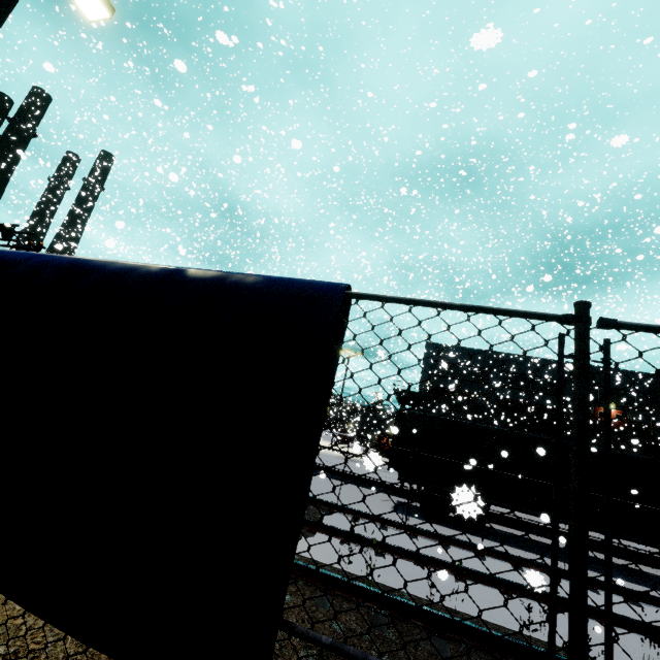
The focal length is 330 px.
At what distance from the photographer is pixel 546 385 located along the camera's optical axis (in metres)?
38.9

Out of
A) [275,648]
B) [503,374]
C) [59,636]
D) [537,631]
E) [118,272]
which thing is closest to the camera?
[118,272]

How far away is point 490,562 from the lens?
7.62 metres

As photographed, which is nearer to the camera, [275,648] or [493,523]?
[275,648]

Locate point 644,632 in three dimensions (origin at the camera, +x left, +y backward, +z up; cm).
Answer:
(-526, -553, -507)

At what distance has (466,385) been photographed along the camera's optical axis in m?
40.8

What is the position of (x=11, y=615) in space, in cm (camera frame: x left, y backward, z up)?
(295, -306, -264)

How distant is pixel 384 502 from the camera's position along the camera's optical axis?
46.2 ft

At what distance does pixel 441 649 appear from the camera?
12.9ft

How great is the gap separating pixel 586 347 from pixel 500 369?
44.0 metres

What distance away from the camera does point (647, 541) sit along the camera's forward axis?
10.6 metres

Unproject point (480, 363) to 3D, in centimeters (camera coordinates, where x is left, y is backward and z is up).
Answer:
(-1876, -4125, -419)

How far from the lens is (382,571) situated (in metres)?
5.93

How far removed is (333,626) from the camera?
3.94 metres

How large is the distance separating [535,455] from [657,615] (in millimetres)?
5633

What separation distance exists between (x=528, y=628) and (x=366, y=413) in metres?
46.4

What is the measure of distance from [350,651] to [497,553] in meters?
8.70

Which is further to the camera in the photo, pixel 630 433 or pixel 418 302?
pixel 630 433

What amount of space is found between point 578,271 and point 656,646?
1251 centimetres

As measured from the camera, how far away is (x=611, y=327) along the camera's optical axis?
4.97 ft

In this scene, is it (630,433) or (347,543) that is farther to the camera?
(630,433)

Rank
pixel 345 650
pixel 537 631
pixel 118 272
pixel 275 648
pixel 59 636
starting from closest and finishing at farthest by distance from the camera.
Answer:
pixel 345 650 → pixel 118 272 → pixel 59 636 → pixel 275 648 → pixel 537 631

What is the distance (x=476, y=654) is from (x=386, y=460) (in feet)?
92.8
